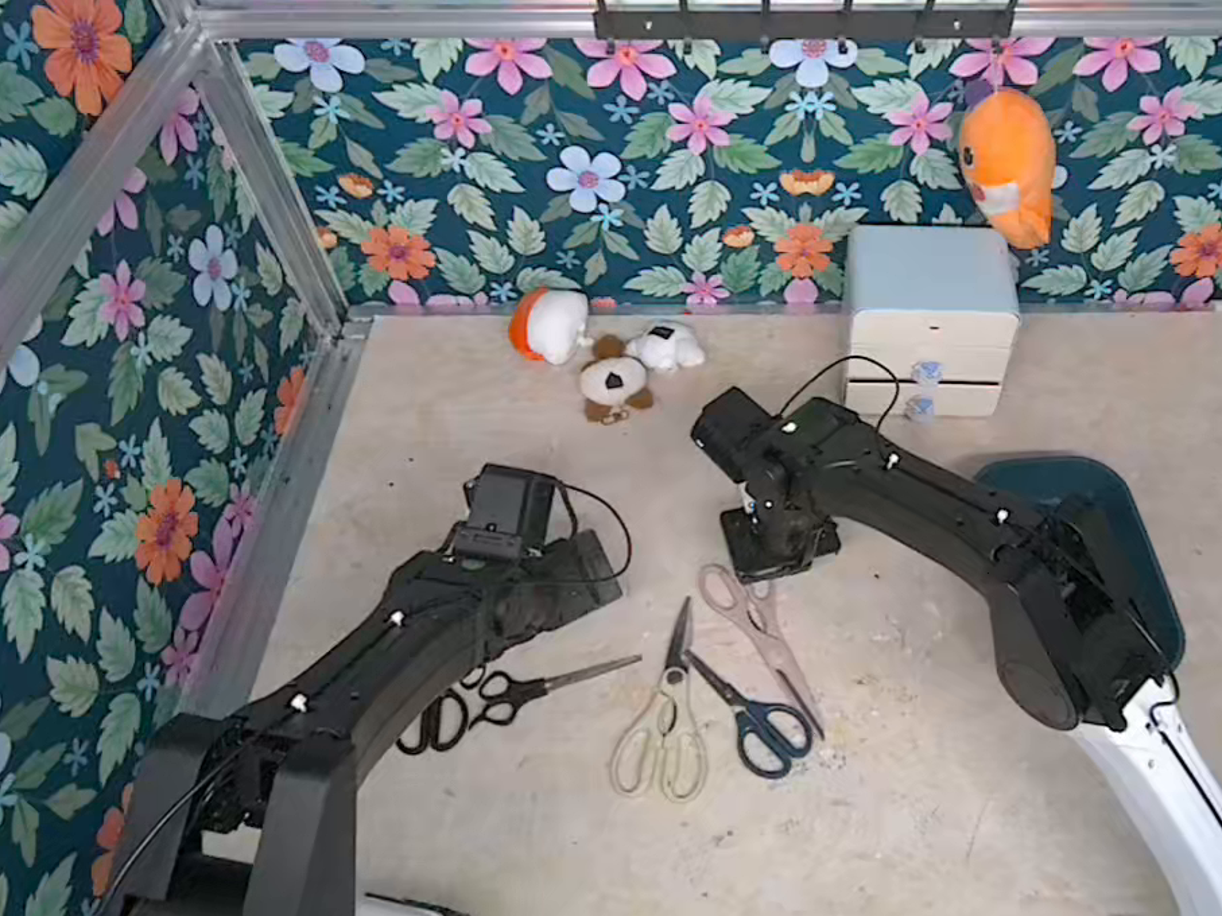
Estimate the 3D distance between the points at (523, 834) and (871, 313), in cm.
58.7
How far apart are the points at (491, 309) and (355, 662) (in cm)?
77.9
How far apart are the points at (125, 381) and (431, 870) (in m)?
0.513
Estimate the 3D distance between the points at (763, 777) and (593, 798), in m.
0.149
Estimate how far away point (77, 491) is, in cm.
83.2
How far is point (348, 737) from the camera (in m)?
0.481
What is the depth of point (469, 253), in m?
1.202
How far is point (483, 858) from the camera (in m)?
0.829
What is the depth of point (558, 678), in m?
0.930
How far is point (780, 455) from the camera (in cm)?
74.9
